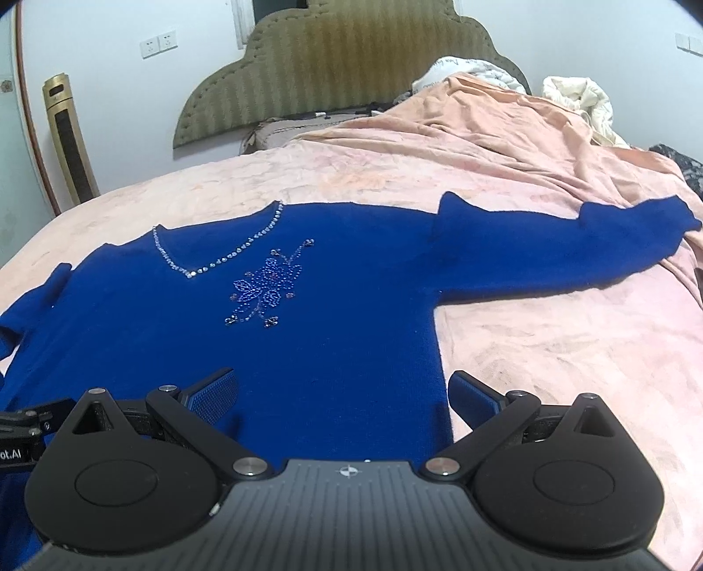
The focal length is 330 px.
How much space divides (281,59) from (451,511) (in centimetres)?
160.1

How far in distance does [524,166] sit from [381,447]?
0.43 meters

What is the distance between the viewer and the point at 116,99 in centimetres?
101.1

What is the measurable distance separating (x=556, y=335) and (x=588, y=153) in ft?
1.37

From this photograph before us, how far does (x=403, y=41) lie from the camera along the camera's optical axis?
1272mm

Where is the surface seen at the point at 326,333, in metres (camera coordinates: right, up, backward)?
(-0.014, -0.026, -0.219)

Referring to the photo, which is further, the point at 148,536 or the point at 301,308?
the point at 301,308

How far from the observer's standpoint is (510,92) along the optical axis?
599 millimetres

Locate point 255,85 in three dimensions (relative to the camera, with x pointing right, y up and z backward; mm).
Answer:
(-412, 935, -1211)

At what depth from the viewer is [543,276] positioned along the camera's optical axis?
23.4cm

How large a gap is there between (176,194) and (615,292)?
0.65 metres

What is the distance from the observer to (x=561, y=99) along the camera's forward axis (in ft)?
1.71

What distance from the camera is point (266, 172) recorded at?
544mm

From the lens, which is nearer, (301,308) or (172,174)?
(301,308)

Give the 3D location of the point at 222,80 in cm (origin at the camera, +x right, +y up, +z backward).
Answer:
(-55.2, 94.6, -114.5)

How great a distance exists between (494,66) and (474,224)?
80.9 cm

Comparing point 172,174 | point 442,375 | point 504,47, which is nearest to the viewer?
point 442,375

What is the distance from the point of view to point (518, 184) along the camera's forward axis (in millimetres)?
374

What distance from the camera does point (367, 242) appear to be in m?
0.31

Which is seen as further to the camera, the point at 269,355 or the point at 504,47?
the point at 504,47

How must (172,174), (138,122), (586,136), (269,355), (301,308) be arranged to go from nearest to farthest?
(269,355), (301,308), (586,136), (172,174), (138,122)

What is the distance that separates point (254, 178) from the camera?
520 mm

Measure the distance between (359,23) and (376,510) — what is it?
173.1 cm
